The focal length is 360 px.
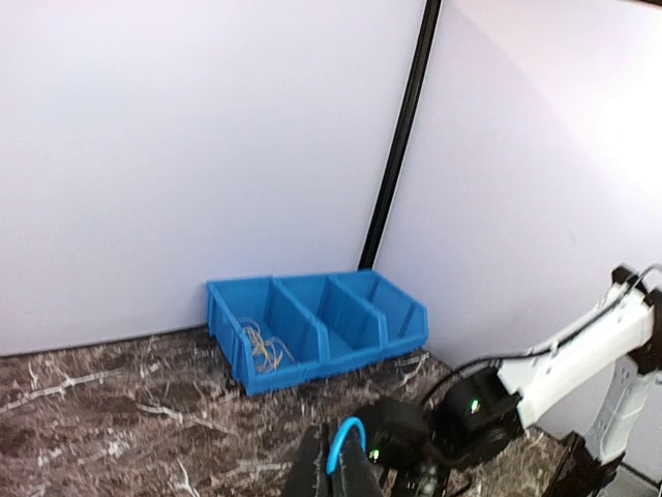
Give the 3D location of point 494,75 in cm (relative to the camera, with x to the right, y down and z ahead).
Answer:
(41.0, -41.6, 70.7)

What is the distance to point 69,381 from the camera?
0.47m

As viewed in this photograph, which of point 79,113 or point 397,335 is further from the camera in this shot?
point 397,335

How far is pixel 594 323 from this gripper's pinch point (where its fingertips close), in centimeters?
33.6

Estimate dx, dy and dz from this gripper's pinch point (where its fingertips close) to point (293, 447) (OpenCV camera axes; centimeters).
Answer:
(-4.8, 25.1, 39.8)

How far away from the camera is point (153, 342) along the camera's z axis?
63.3cm

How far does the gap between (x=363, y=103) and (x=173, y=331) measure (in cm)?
68.1

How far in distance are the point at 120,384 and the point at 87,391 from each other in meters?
0.06

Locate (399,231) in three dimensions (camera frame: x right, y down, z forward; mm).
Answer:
(215, -52, 974)

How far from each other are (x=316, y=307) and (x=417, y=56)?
28.14 inches

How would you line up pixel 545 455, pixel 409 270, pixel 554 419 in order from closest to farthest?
1. pixel 545 455
2. pixel 554 419
3. pixel 409 270

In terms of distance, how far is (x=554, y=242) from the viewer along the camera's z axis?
64.7 cm

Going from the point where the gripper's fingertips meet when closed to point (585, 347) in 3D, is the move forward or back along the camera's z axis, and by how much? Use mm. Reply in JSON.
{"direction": "forward", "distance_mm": 178}

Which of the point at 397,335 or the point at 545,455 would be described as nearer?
the point at 545,455

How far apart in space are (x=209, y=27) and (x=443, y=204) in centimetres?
66.8

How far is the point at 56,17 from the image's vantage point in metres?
0.34

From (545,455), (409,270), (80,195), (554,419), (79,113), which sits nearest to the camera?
(79,113)

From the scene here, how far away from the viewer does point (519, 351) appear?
715 millimetres

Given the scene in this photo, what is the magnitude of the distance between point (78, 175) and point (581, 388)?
1063 mm

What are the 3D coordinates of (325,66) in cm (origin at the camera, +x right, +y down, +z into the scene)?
(0.6, -39.0, 68.8)

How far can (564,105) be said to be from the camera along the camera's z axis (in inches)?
23.38

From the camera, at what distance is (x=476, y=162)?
30.70 inches

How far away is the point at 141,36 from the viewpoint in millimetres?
443

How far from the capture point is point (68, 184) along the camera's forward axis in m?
0.47

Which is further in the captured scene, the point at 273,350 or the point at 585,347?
the point at 273,350

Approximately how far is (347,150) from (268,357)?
1.654ft

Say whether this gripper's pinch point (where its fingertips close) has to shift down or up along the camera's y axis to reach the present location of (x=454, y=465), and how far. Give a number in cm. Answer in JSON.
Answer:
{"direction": "down", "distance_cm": 15.3}
